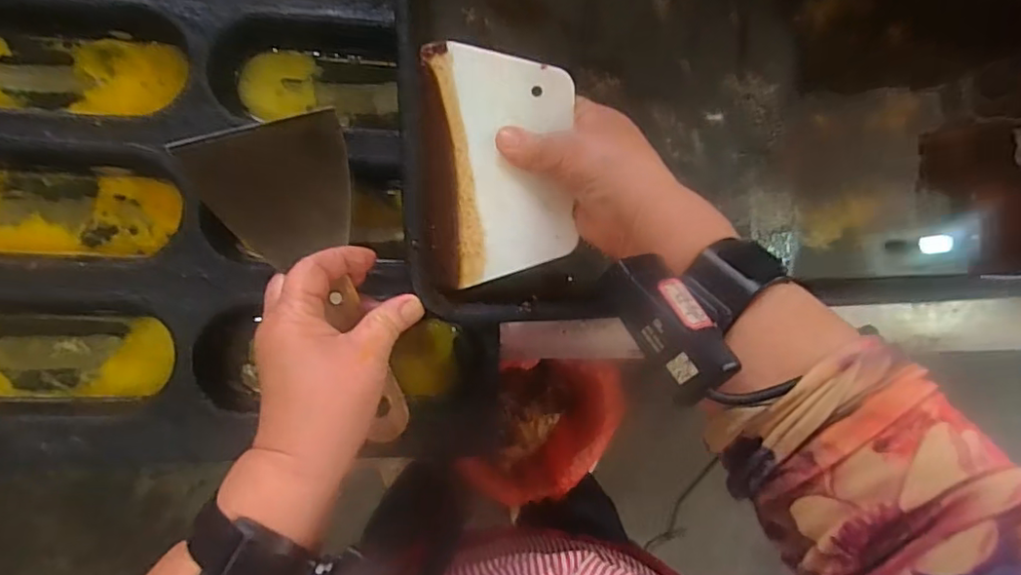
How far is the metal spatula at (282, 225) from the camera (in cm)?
34.4
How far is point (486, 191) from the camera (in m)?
0.37
